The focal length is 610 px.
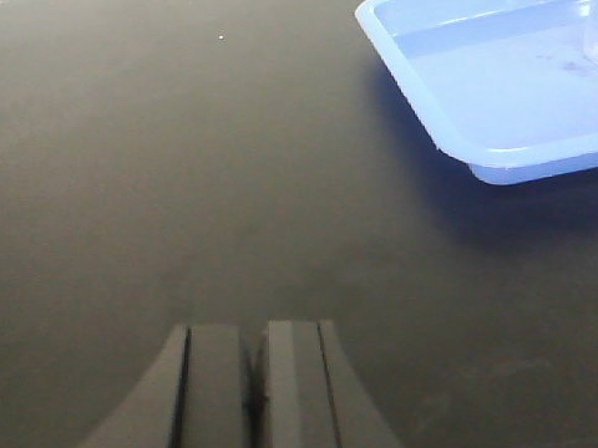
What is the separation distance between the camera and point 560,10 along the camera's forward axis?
48.7cm

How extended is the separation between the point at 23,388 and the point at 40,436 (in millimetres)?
30

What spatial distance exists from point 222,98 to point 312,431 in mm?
404

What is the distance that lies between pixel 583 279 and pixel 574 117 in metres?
0.134

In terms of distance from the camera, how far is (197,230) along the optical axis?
344 mm

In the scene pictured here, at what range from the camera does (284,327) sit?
109 millimetres

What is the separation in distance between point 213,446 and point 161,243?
26.6 centimetres

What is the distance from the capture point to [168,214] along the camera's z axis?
1.181 ft

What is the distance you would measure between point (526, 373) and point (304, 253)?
0.386 ft

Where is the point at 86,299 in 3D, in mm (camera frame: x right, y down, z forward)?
(-110, 39, 314)

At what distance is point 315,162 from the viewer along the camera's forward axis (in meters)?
0.379

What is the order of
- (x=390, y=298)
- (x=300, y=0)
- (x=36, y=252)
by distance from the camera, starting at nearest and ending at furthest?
(x=390, y=298) → (x=36, y=252) → (x=300, y=0)

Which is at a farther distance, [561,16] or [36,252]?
[561,16]

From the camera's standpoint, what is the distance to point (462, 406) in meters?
0.241

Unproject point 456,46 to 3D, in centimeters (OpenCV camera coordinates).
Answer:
(11.8, -13.3, 46.9)

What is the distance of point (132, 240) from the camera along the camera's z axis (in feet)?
1.134

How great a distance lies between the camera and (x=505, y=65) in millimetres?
435

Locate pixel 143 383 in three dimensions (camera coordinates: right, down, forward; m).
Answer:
(-0.023, 0.024, 0.092)

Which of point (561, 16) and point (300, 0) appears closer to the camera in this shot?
point (561, 16)

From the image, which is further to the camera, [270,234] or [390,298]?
[270,234]

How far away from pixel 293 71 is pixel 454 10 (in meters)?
0.137

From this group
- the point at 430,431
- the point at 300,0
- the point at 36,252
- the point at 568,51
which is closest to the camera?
the point at 430,431

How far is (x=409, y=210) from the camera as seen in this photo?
0.331m
